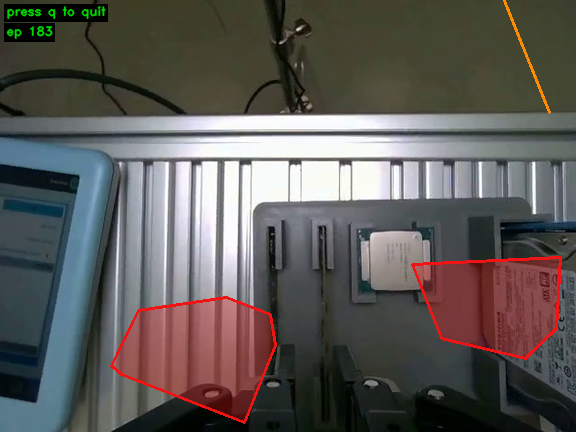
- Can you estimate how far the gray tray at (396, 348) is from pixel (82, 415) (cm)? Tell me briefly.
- Just about 25.2 cm.
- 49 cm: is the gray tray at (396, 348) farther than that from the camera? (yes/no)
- No
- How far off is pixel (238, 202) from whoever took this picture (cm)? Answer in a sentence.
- It's roughly 28.4 cm from the lens.
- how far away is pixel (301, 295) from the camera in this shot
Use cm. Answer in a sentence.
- I'd say 27.1 cm.
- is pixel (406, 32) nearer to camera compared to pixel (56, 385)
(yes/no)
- No
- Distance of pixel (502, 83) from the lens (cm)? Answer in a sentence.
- The depth is 115.0 cm.
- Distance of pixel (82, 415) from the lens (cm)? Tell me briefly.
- 27.8 cm, roughly.
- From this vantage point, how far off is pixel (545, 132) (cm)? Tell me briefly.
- Estimated at 27.7 cm.
